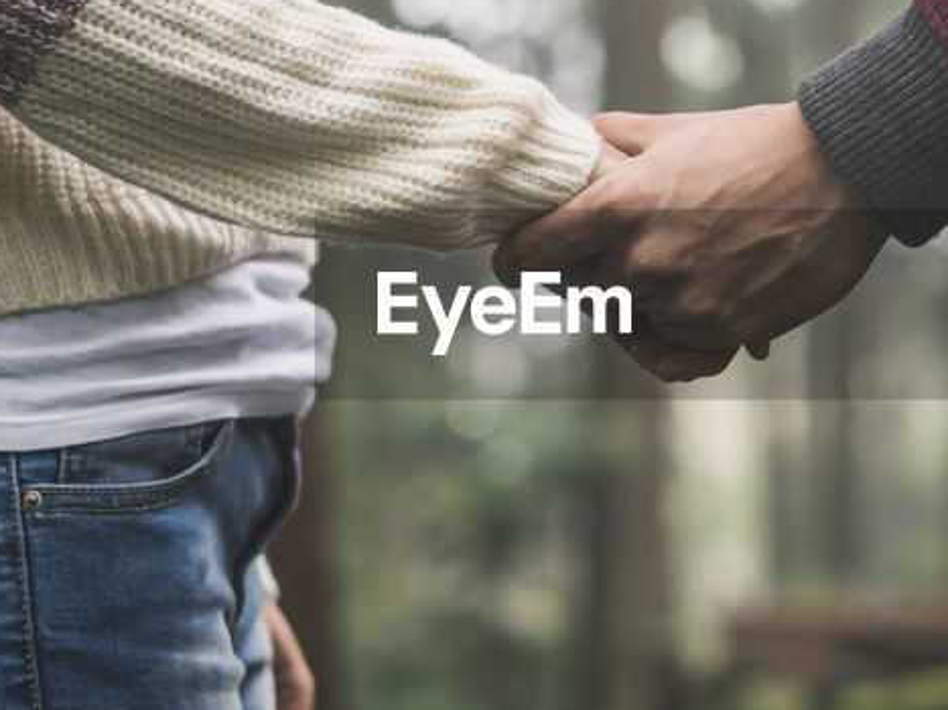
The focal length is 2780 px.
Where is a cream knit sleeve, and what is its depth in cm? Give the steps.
Location: (297, 104)
Edge pixels: (53, 47), (583, 181)
Size in the image = sqrt((583 - 53)^2 + (181 - 47)^2) = 547 px
True size: about 23.1 cm
Distance from the camera = focal length * true size / size in the image = 2780 * 23.1 / 547 = 117.4 cm
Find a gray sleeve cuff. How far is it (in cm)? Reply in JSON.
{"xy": [906, 130], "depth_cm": 118.9}
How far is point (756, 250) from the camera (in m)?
1.231
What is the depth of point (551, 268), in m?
1.246
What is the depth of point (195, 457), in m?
1.205
